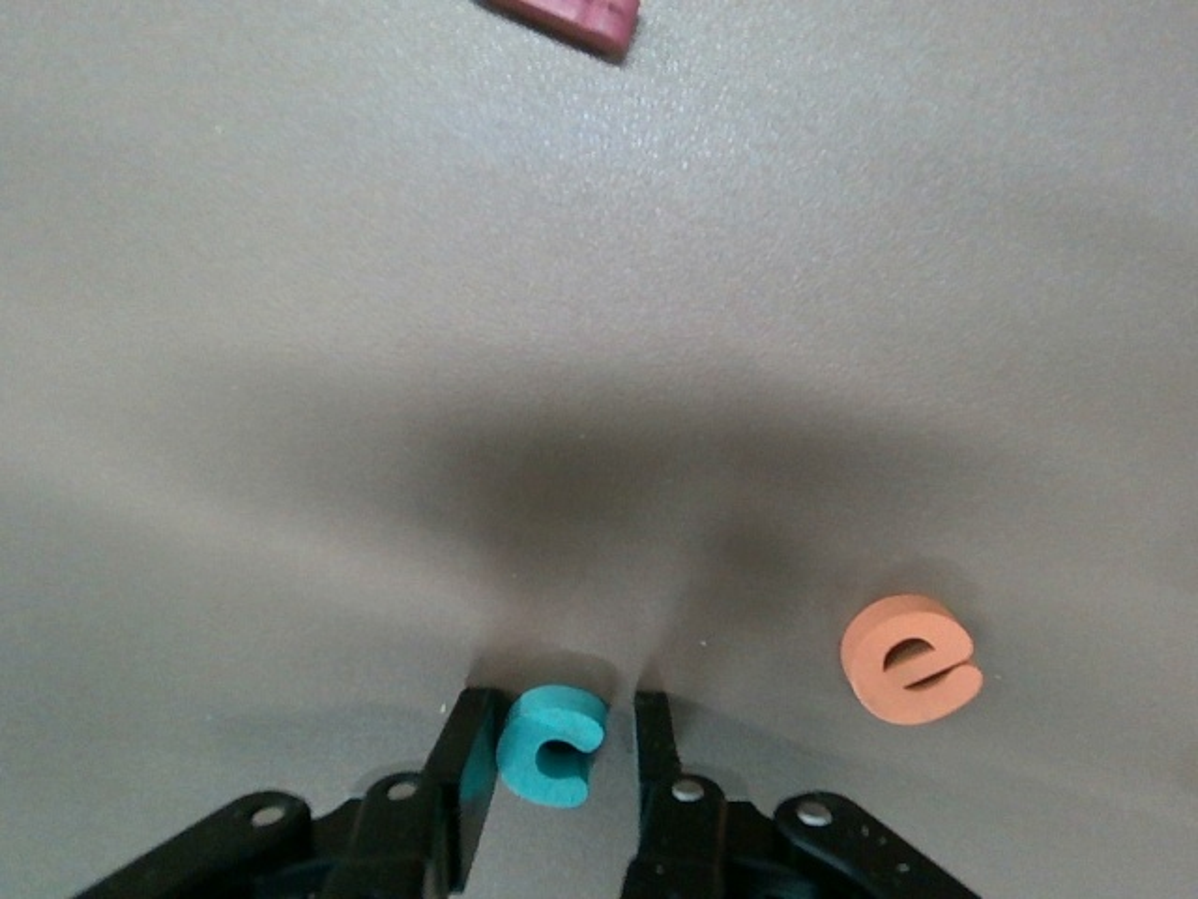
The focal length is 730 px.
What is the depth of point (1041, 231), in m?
0.128
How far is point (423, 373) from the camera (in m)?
0.137
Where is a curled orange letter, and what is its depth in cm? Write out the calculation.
Location: (912, 673)
Edge pixels: (879, 599), (939, 718)
Apparent size = √((939 − 879)² + (718 − 599)²) = 133 px
Actual size ≈ 2.7 cm
Depth = focal length × actual size / apparent size = 730 × 2.7 / 133 = 14.8 cm
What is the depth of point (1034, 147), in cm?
12.4
